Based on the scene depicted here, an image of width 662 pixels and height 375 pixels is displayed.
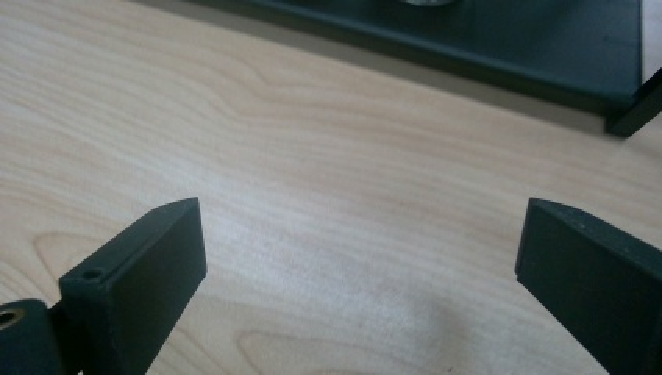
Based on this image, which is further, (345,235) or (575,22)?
(575,22)

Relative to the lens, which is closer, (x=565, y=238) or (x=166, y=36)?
(x=565, y=238)

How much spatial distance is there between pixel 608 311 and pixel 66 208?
0.191 meters

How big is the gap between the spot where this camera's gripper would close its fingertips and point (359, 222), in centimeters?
3.2

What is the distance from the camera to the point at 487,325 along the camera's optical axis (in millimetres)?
121

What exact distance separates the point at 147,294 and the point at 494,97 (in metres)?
0.179

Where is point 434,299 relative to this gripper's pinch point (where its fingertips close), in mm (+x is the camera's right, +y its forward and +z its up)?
(30, 14, -35)

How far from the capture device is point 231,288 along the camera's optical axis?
13.0cm

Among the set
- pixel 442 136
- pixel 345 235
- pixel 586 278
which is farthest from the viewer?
pixel 442 136

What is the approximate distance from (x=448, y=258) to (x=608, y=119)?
11.2cm

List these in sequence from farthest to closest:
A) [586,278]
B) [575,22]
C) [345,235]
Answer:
[575,22] > [345,235] > [586,278]

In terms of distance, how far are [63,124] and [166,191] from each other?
0.252ft

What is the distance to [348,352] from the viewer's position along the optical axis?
0.118 metres

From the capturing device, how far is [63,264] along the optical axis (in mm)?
136

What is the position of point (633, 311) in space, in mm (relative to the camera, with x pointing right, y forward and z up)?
(56, 62, -23)

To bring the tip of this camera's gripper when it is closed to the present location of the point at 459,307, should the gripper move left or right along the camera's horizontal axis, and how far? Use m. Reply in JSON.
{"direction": "right", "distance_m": 0.039}

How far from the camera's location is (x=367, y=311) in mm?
125

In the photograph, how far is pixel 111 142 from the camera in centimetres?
16.7

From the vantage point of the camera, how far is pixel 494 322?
0.400ft

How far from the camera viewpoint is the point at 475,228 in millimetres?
140

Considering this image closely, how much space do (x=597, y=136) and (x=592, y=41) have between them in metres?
0.057

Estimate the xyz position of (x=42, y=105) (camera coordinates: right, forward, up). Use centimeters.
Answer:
(-15.5, 18.2, 4.4)

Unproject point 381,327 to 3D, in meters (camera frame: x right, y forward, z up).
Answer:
(0.019, 0.122, -0.051)

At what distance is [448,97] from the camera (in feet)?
0.585

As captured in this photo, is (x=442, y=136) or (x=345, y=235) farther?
(x=442, y=136)

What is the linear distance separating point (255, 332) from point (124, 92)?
149 millimetres

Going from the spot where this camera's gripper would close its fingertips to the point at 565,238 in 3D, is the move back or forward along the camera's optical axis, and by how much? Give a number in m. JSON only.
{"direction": "back", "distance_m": 0.036}
